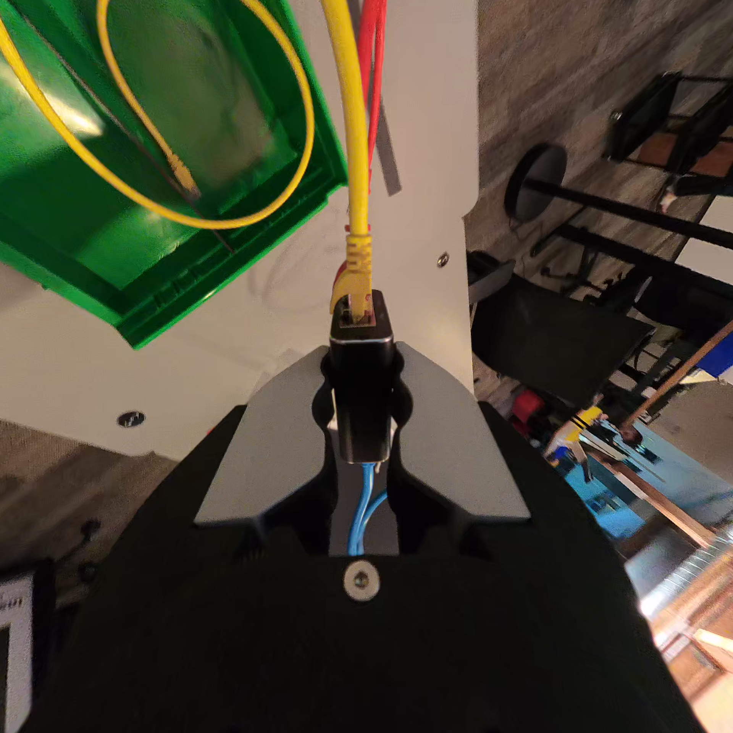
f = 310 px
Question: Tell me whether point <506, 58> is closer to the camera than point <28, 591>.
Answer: nope

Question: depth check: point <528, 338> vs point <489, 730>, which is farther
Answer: point <528, 338>

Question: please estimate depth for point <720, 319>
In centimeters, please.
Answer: ~151.3cm

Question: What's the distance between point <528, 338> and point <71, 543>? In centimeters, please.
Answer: ~228.7cm

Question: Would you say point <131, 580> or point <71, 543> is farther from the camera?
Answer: point <71, 543>

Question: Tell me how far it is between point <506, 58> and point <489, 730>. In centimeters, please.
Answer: ~175.6cm

